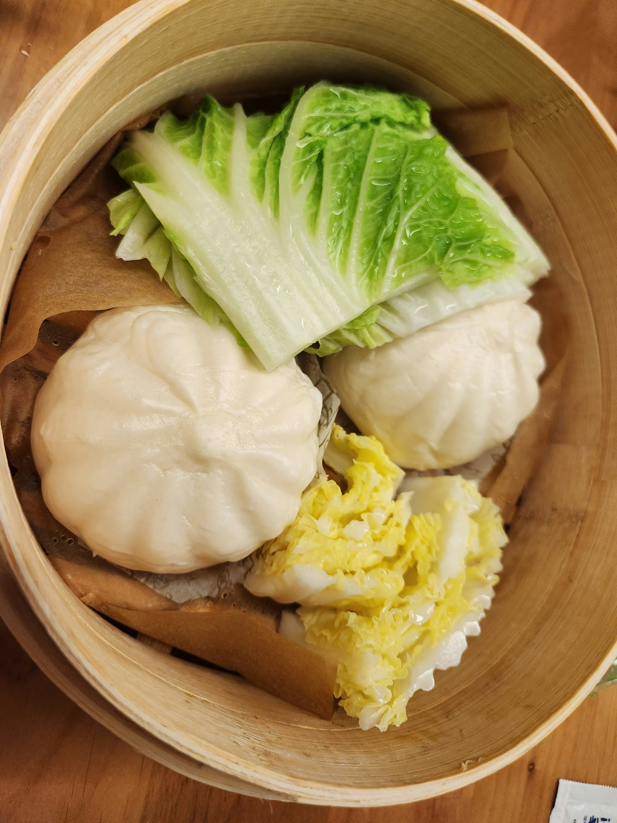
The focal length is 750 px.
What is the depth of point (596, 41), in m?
0.311
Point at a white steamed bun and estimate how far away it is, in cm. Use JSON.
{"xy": [172, 441], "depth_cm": 22.9}
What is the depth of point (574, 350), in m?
0.299
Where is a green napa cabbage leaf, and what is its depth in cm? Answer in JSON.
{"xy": [319, 214], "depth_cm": 24.1}
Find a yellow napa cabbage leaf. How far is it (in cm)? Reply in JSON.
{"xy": [384, 574], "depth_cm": 25.9}
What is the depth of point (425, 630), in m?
0.265
